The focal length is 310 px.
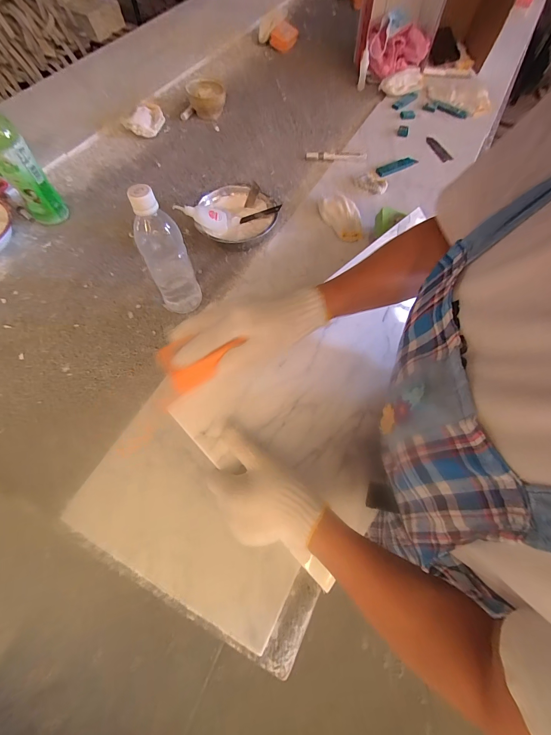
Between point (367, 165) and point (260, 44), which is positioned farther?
point (260, 44)

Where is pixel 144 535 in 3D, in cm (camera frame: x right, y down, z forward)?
(-16.6, 21.4, 38.1)

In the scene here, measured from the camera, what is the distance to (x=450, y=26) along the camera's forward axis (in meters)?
0.90

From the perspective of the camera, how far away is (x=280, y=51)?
3.287ft

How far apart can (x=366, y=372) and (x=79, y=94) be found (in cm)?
104.2

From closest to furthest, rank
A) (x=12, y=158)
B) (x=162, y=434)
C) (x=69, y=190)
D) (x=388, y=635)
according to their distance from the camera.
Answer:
(x=388, y=635)
(x=162, y=434)
(x=12, y=158)
(x=69, y=190)

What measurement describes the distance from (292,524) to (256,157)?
0.81 m

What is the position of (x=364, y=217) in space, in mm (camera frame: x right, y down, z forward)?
(197, -326, 684)

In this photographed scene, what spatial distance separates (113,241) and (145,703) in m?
1.21

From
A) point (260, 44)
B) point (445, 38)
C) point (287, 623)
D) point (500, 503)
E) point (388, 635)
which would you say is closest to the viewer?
point (500, 503)

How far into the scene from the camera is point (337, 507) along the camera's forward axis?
401 millimetres

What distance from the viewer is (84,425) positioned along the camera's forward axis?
0.45 m

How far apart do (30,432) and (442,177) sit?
0.98 meters

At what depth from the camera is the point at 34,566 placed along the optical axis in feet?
3.30

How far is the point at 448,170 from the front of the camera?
0.76 meters

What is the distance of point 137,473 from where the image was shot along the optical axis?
1.364ft

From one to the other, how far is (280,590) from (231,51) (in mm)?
1405

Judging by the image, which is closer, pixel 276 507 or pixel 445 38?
pixel 276 507

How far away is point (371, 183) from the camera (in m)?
0.70

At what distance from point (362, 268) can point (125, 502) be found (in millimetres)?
420

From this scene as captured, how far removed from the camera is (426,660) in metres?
0.23

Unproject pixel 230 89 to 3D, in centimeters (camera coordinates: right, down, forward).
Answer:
(-12.7, -77.4, 89.0)

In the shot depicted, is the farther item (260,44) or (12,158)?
(260,44)
